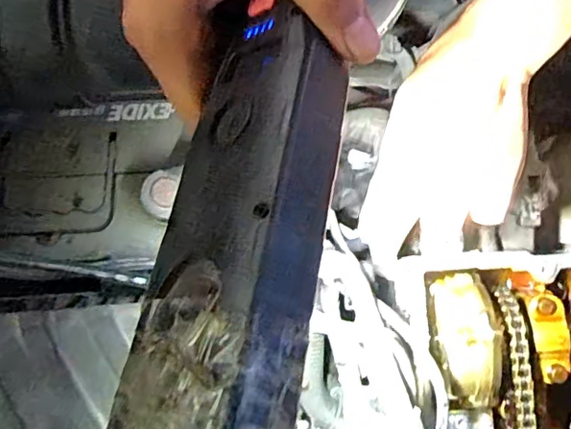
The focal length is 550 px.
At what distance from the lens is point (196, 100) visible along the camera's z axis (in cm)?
23.2

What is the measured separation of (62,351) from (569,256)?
0.35 m

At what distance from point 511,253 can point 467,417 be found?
0.406 ft

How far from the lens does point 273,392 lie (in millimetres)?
166

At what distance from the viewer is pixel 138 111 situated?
415 mm

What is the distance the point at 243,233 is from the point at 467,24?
24.6cm

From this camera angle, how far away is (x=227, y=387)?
0.522 ft

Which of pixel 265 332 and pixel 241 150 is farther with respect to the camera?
pixel 241 150

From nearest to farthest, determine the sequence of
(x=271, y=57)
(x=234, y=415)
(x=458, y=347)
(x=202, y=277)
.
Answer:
1. (x=234, y=415)
2. (x=202, y=277)
3. (x=271, y=57)
4. (x=458, y=347)

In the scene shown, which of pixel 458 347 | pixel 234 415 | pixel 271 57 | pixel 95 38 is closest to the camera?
pixel 234 415

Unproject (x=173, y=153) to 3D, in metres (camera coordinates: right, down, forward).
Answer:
(-0.080, -0.046, 0.406)

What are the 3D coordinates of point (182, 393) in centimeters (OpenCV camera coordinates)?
(-2.8, 4.9, 16.5)

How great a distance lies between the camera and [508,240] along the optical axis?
431 millimetres

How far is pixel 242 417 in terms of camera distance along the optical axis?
157 mm

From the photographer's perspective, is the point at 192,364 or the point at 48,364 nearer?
the point at 192,364

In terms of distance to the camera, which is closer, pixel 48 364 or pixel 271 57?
pixel 271 57

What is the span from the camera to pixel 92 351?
31.7cm

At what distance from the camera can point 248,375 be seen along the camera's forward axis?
0.527 feet

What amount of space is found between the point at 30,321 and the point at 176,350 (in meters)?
0.18

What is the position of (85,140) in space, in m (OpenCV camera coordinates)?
(-0.143, -0.056, 0.411)

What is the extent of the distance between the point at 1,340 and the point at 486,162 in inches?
11.57

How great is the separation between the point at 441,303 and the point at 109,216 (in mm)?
245

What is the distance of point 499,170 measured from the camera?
0.33m
